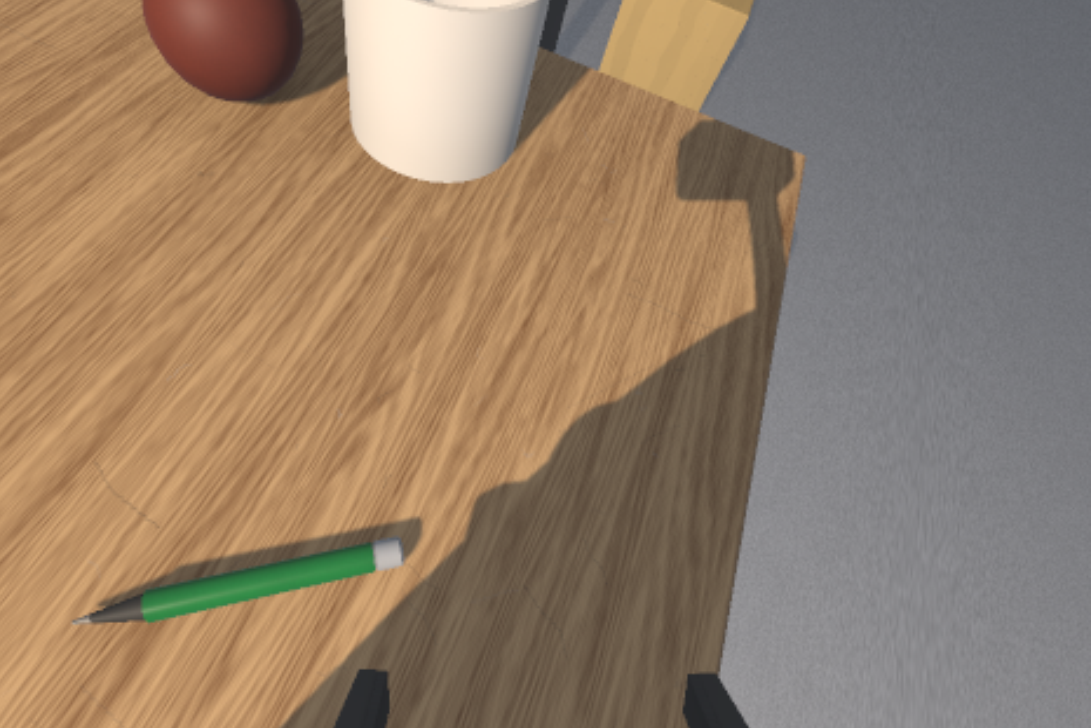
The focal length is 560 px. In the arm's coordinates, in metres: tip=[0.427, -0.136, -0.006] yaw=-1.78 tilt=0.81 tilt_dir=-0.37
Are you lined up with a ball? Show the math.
Ball: pixel (224, 17)
Going straight down, the gripper lands at: (499, 690)
Error right in the picture ≈ -0.124 m
Error up in the picture ≈ 0.243 m
Picture right, in the arm's axes = (cos(yaw), sin(yaw)) = (cos(-1.78), sin(-1.78)) = (-0.208, -0.978)
Picture up, in the arm's axes = (-sin(yaw), cos(yaw)) = (0.978, -0.208)
Move = error right * picture right + error up * picture up = -0.124 * (-0.208, -0.978) + 0.243 * (0.978, -0.208) = (0.263, 0.071) m
Target = tip + move = (0.427, -0.136) + (0.263, 0.071) = (0.690, -0.065) m
Distance to move = sqrt(0.263^2 + 0.071^2) = 0.272 m
Lined up (within 0.02 m)? 0.272 >= 0.02, so no
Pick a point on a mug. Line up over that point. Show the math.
Mug: pixel (442, 59)
Going straight down, the gripper lands at: (499, 690)
Error right in the picture ≈ -0.035 m
Error up in the picture ≈ 0.221 m
Picture right, in the arm's axes = (cos(yaw), sin(yaw)) = (cos(-1.78), sin(-1.78)) = (-0.208, -0.978)
Picture up, in the arm's axes = (-sin(yaw), cos(yaw)) = (0.978, -0.208)
Move = error right * picture right + error up * picture up = -0.035 * (-0.208, -0.978) + 0.221 * (0.978, -0.208) = (0.223, -0.012) m
Target = tip + move = (0.427, -0.136) + (0.223, -0.012) = (0.650, -0.148) m
Distance to move = sqrt(0.223^2 + (-0.012)^2) = 0.223 m
Lined up to begin with (within 0.02 m)? 0.223 >= 0.02, so no
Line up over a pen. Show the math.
Pen: pixel (252, 583)
Going straight down, the gripper lands at: (499, 690)
Error right in the picture ≈ -0.079 m
Error up in the picture ≈ 0.028 m
Picture right, in the arm's axes = (cos(yaw), sin(yaw)) = (cos(-1.78), sin(-1.78)) = (-0.208, -0.978)
Picture up, in the arm's axes = (-sin(yaw), cos(yaw)) = (0.978, -0.208)
Move = error right * picture right + error up * picture up = -0.079 * (-0.208, -0.978) + 0.028 * (0.978, -0.208) = (0.044, 0.071) m
Target = tip + move = (0.427, -0.136) + (0.044, 0.071) = (0.471, -0.065) m
Distance to move = sqrt(0.044^2 + 0.071^2) = 0.084 m
Lined up to begin with (within 0.02 m)? 0.084 >= 0.02, so no
